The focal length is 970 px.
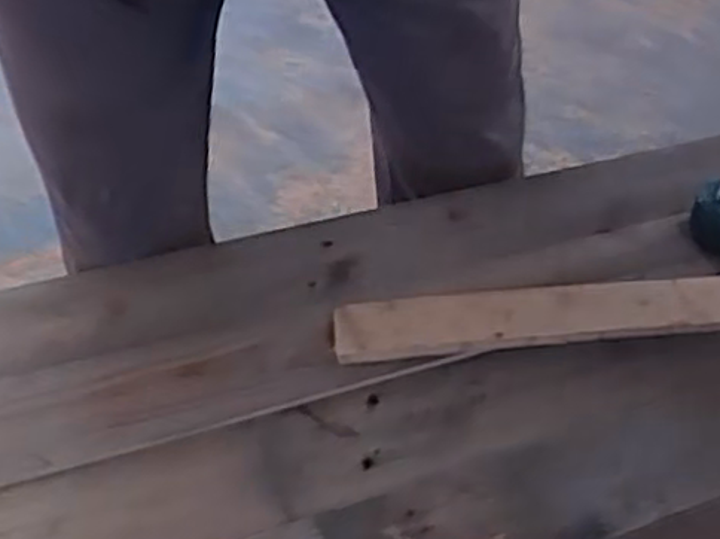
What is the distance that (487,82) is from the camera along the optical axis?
2.716ft

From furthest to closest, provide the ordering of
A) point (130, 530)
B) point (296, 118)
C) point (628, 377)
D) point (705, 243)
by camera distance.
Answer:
point (296, 118) > point (705, 243) > point (628, 377) > point (130, 530)

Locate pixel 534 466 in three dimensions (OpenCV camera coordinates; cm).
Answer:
(11.1, 12.5, 61.6)

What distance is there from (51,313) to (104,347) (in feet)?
0.168

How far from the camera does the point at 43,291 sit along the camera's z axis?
2.344 feet

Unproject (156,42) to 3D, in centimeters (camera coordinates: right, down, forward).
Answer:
(-14.6, -16.4, 70.4)

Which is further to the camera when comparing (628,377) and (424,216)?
(424,216)

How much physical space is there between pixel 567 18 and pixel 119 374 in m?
1.717

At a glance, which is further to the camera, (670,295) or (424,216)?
(424,216)

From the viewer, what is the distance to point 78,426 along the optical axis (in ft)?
2.053

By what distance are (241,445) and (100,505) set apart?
0.288 feet

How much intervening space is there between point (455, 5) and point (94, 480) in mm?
444

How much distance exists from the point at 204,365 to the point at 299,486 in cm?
11.8

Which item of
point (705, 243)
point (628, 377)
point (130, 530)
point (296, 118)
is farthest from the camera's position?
point (296, 118)

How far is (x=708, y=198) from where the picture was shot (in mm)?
765

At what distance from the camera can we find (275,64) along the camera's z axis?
2.002 meters

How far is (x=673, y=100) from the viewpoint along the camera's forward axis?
1.987 metres

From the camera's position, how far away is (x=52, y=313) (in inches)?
27.41

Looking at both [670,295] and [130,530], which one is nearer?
[130,530]

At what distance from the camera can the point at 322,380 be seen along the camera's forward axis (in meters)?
0.657

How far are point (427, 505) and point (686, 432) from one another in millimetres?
185

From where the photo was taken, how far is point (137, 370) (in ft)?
2.167

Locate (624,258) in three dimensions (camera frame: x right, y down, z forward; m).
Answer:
(0.210, -0.009, 0.756)
